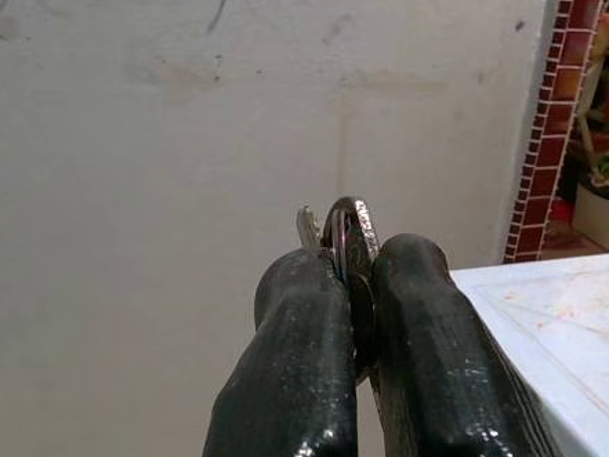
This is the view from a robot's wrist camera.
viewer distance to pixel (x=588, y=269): 0.49 m
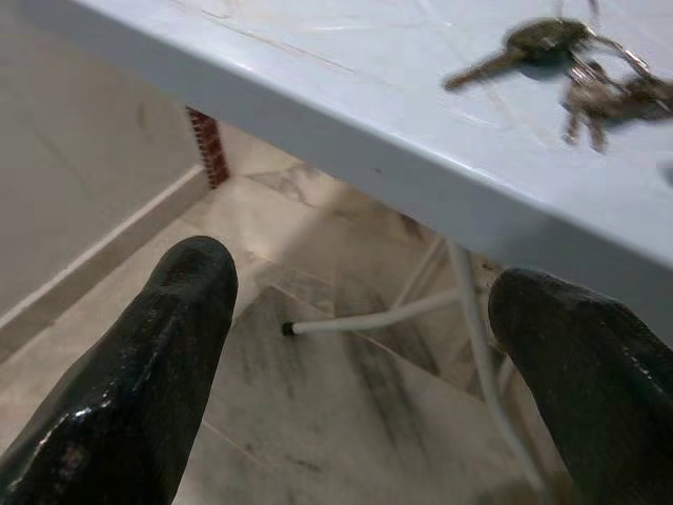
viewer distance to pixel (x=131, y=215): 0.98 m
